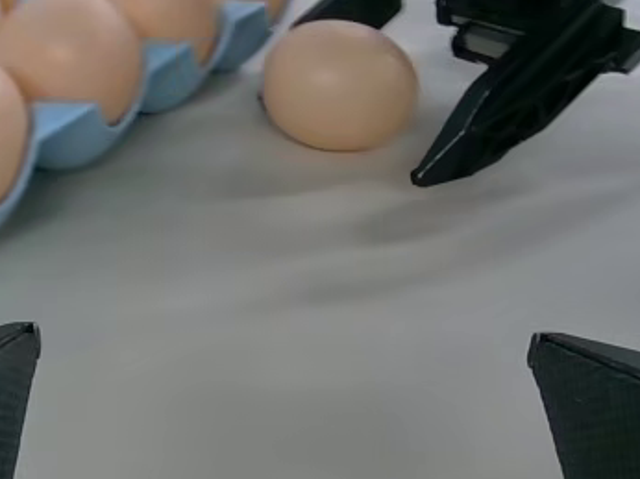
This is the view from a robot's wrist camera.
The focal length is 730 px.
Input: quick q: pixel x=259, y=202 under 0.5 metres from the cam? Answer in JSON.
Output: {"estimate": true}
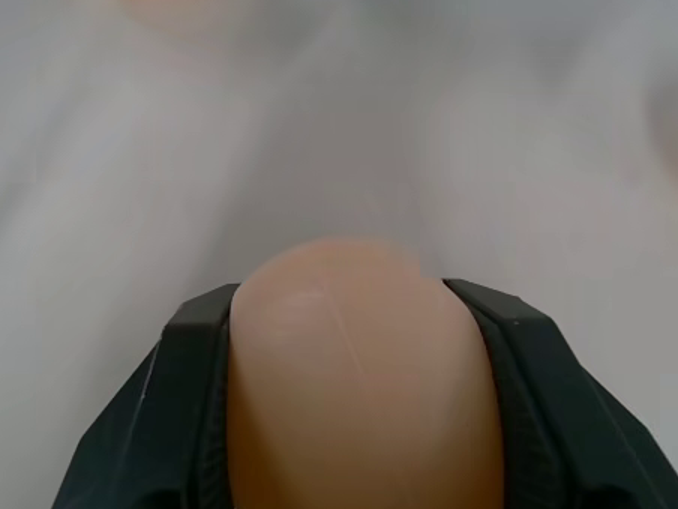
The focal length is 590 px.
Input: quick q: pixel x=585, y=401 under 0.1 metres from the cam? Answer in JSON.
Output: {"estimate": true}
